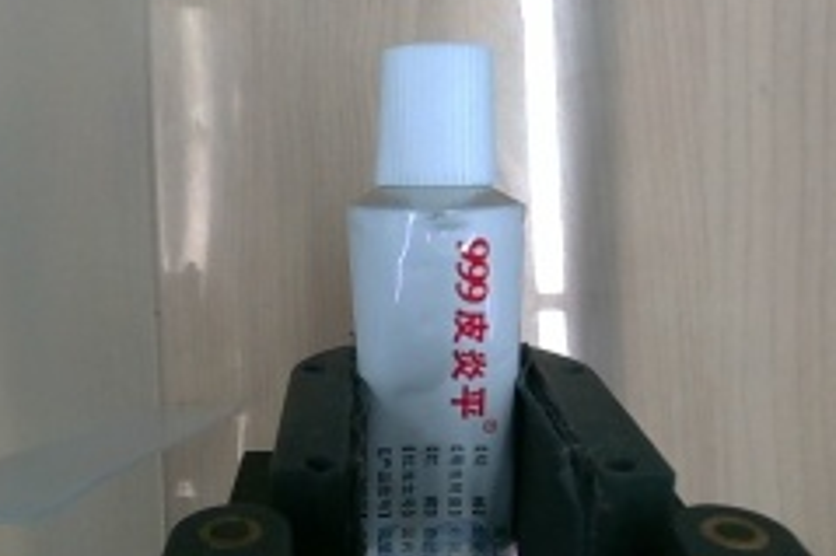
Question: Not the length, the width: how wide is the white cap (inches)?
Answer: 0.5 in

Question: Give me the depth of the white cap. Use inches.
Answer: 3.5 in

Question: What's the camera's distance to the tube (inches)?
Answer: 3.3 in

